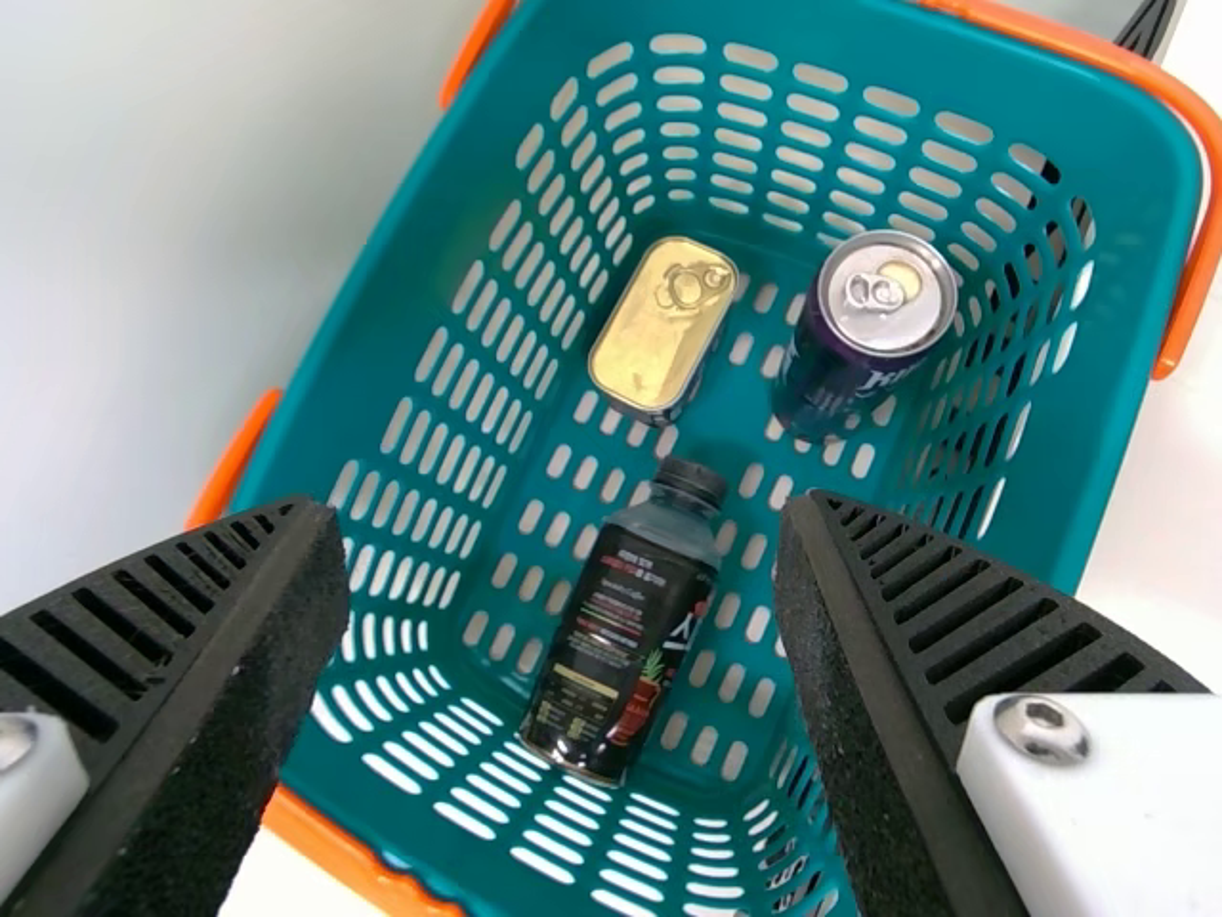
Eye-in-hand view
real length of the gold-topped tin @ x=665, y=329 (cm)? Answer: 10.3 cm
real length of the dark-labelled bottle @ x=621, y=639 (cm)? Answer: 16.1 cm
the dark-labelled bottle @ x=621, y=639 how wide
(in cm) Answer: 6.1 cm
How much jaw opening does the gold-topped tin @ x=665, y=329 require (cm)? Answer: 5.7 cm
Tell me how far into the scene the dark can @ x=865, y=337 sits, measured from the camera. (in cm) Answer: 29.7 cm
